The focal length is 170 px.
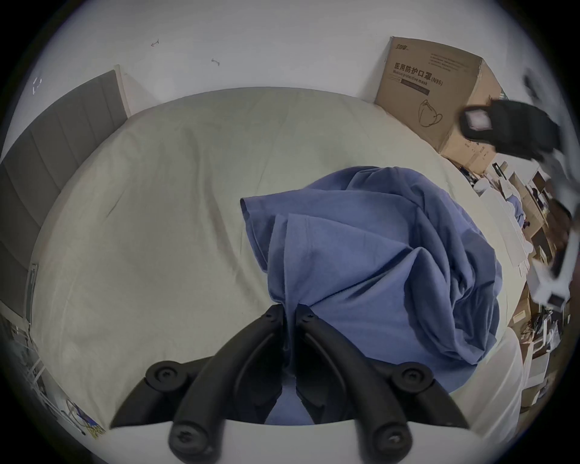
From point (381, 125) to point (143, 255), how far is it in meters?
0.690

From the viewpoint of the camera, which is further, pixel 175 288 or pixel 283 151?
pixel 283 151

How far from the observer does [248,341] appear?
6.6 cm

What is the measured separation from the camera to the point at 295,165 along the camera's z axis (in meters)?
0.253

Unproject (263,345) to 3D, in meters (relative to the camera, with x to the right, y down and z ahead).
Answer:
(-0.012, 0.051, 0.066)

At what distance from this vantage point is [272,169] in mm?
243

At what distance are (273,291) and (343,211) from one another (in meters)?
0.117

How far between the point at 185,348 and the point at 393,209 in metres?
0.288

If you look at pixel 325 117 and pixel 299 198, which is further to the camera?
pixel 325 117

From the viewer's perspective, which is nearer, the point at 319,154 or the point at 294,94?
the point at 319,154

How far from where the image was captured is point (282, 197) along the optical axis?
7.46 inches

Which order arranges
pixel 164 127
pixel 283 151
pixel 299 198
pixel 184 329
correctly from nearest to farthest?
pixel 184 329 → pixel 299 198 → pixel 283 151 → pixel 164 127

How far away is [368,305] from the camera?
0.438ft

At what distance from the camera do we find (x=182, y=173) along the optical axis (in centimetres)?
22.6

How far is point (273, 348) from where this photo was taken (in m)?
0.073

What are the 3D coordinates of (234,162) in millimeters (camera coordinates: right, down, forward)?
(-87, -110, 246)

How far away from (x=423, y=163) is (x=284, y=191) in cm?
41.0

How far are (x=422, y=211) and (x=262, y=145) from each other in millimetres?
283

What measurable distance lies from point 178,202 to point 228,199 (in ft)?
0.233

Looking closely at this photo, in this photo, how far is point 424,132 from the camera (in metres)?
0.506

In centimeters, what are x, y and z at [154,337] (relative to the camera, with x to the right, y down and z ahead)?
(-12.6, 9.8, 10.6)

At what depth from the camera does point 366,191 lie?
0.213m

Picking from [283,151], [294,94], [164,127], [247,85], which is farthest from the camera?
[247,85]
